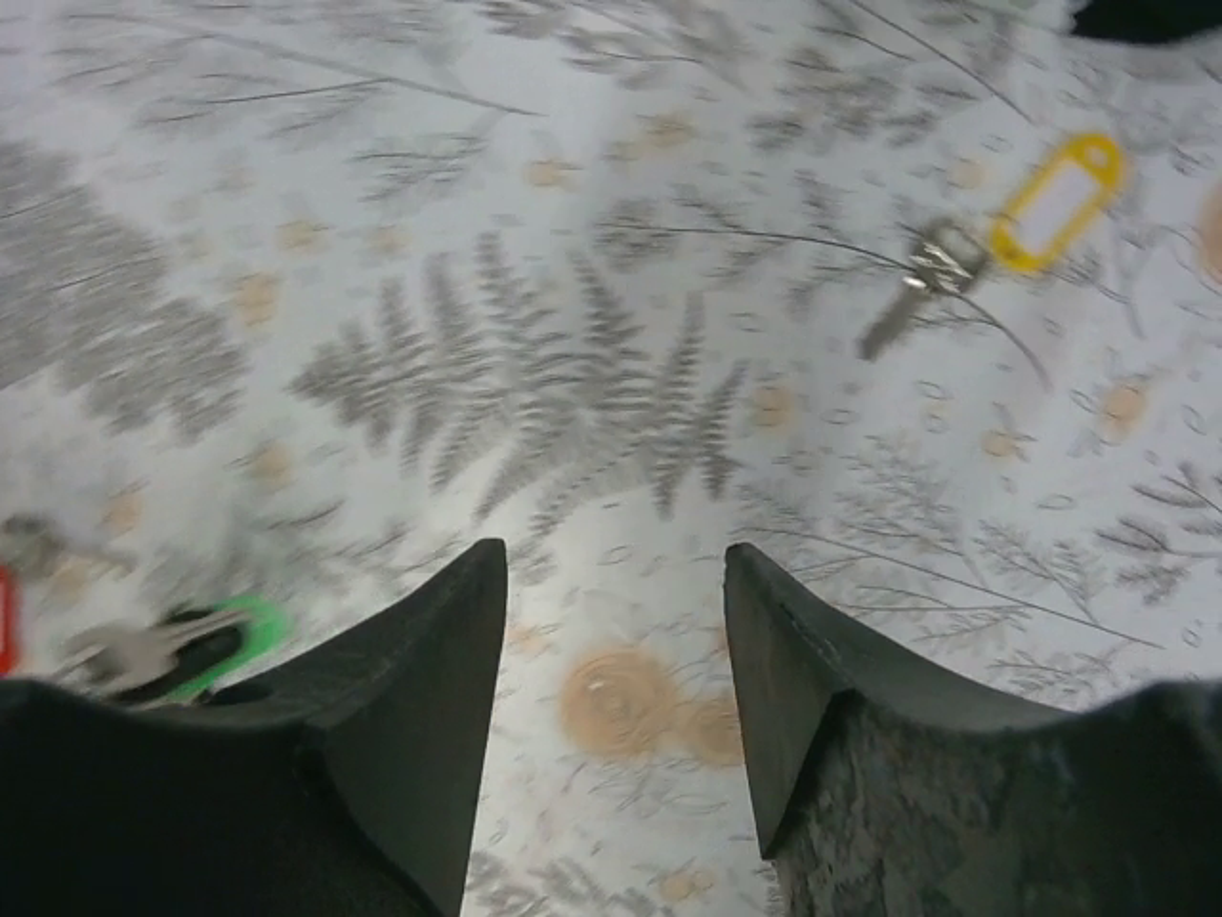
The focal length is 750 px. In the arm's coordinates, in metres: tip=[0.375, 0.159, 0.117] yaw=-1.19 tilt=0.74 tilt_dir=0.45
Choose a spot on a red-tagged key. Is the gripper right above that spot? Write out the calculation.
Red-tagged key: pixel (6, 577)
Going straight down, the gripper lands at: (638, 476)
Error right in the picture ≈ -0.239 m
Error up in the picture ≈ -0.040 m
Picture right, in the arm's axes = (cos(yaw), sin(yaw)) = (cos(-1.19), sin(-1.19)) = (0.372, -0.928)
Picture up, in the arm's axes = (-sin(yaw), cos(yaw)) = (0.928, 0.372)
Move = error right × picture right + error up × picture up = -0.239 × (0.372, -0.928) + (-0.040) × (0.928, 0.372) = (-0.126, 0.207) m
Goal = tip + move = (0.375, 0.159) + (-0.126, 0.207) = (0.249, 0.366) m
Distance to move = √((-0.126)² + 0.207²) = 0.242 m
Lined up (within 0.02 m)? 0.242 ≥ 0.02, so no
